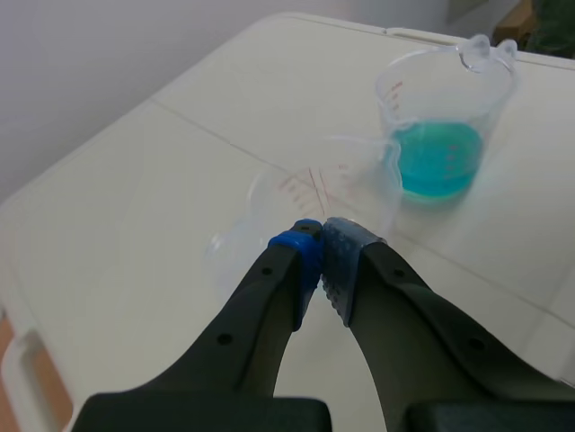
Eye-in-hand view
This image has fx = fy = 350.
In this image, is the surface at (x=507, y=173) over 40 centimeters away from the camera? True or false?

false

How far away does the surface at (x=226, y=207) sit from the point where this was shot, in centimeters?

34.1 centimeters

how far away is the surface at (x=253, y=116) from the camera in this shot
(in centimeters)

41.5 centimeters

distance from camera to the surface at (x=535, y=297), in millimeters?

230 millimeters

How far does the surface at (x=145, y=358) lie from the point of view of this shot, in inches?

10.5 inches

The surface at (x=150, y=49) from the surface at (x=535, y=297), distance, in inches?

26.4 inches

